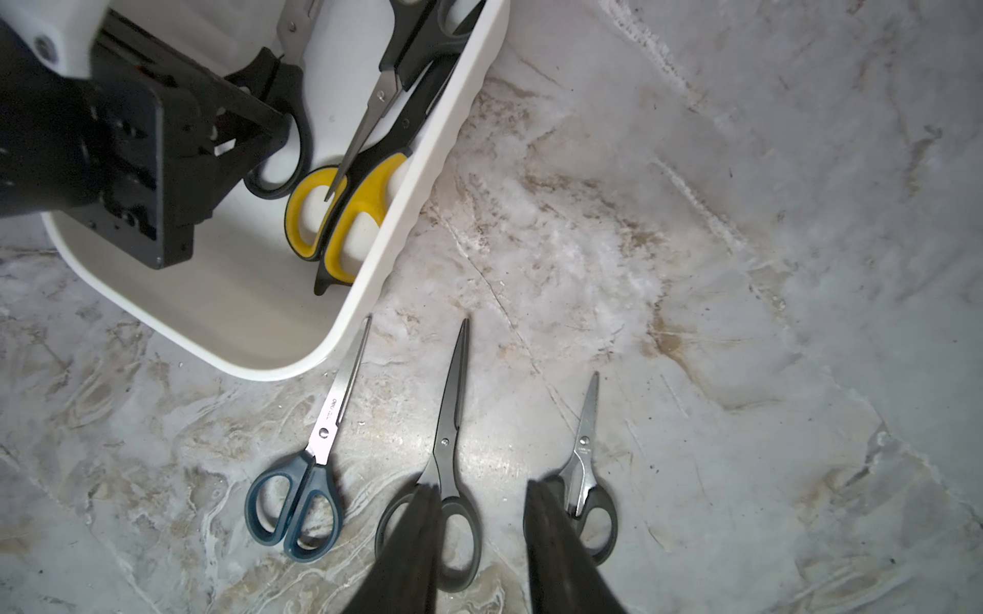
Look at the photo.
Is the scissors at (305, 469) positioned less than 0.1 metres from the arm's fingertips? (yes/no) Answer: no
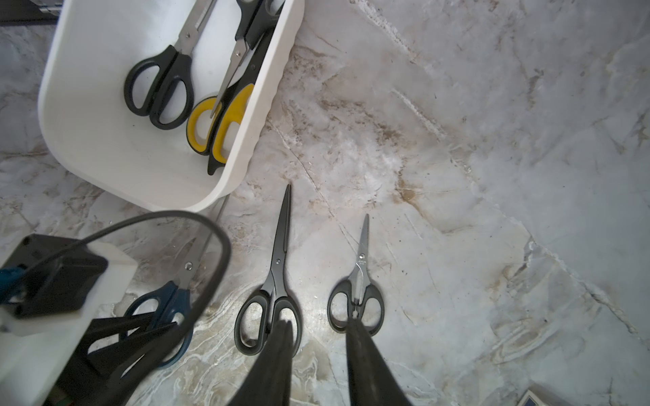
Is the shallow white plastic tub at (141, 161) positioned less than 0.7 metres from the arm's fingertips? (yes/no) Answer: yes
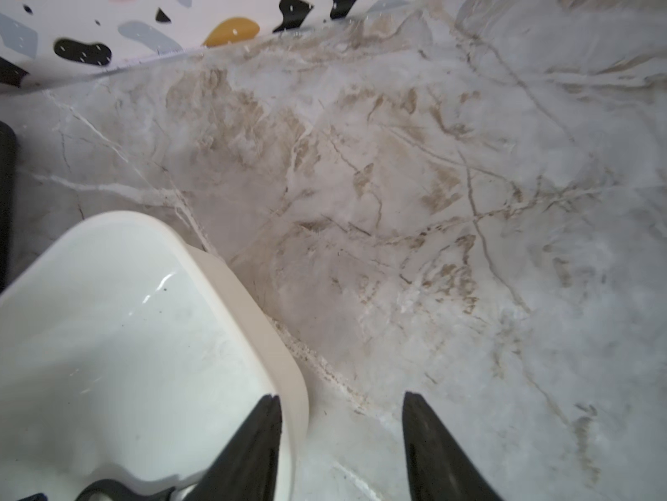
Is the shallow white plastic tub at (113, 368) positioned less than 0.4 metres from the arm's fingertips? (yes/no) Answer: yes
